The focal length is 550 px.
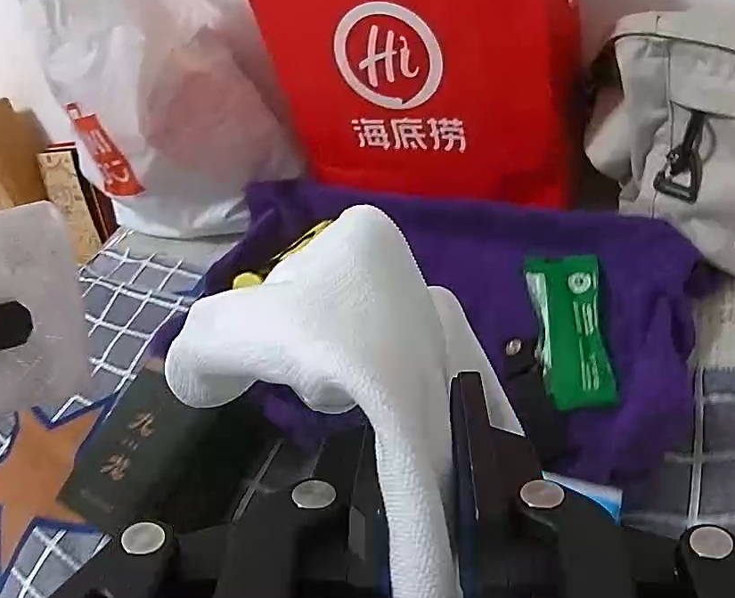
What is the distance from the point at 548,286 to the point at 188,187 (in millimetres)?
319

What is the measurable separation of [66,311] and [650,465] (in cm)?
27.7

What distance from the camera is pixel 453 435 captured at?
99mm

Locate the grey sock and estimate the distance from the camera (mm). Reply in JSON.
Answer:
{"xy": [7, 295], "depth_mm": 202}

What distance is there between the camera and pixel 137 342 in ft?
1.494

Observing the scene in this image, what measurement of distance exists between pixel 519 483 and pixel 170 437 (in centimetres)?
25.9

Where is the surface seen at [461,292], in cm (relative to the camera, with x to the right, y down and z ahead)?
(6.8, -0.4, 39.3)

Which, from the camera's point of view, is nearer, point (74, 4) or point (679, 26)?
point (679, 26)

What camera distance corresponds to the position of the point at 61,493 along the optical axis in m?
0.284

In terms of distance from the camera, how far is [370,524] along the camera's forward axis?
79 mm

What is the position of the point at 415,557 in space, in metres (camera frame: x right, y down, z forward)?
(0.006, 0.039, 0.076)

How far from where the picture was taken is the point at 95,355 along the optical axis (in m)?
0.463

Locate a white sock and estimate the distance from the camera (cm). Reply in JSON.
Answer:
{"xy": [328, 317], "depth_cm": 10.5}

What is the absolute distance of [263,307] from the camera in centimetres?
11.4

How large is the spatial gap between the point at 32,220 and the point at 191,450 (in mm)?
151

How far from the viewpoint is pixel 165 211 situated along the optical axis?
499mm

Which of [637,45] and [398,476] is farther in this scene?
[637,45]

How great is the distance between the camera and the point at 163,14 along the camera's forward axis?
379mm

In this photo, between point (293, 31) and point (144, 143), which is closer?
point (293, 31)
